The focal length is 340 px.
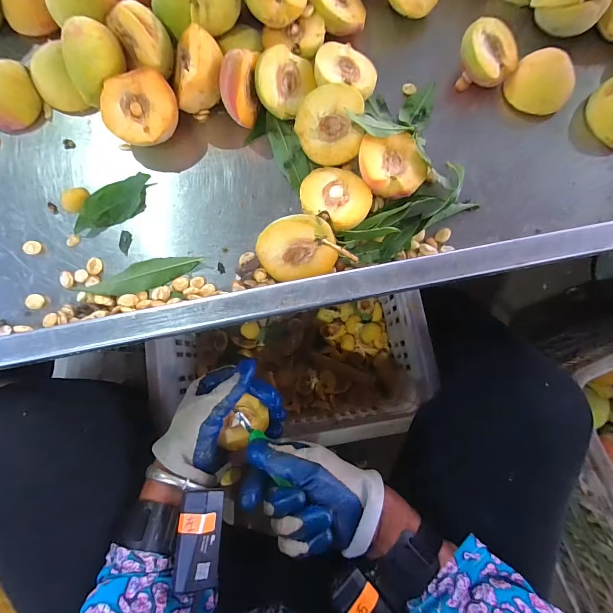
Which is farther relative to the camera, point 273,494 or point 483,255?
point 273,494

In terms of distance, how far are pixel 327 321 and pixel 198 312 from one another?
34.4 cm

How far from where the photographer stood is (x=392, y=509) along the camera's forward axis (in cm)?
29.6

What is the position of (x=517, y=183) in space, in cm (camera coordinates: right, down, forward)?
(20.5, -12.0, 32.9)

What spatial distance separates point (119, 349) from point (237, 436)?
331 mm

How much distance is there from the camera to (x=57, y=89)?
327mm

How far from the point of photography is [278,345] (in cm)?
57.4

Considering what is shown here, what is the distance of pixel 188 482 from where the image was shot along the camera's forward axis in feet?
1.004

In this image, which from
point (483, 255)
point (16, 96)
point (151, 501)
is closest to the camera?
point (483, 255)

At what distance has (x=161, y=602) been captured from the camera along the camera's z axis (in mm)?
264

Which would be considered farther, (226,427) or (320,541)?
(226,427)

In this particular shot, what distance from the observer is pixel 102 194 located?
0.322m

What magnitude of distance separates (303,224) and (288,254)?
0.031 metres

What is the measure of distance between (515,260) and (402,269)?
91 mm

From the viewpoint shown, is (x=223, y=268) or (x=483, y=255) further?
(x=223, y=268)

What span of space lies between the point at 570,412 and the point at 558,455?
0.124 ft

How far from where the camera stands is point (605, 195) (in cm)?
32.9

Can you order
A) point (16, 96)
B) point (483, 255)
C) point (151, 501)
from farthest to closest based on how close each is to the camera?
point (16, 96), point (151, 501), point (483, 255)

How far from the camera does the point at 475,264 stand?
0.869 ft

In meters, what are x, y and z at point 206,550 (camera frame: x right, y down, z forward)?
(-0.079, 0.193, 0.268)

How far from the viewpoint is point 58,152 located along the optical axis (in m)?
0.334

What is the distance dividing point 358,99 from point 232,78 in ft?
0.355

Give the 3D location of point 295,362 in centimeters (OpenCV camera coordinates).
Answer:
(-1.8, 9.3, 56.2)
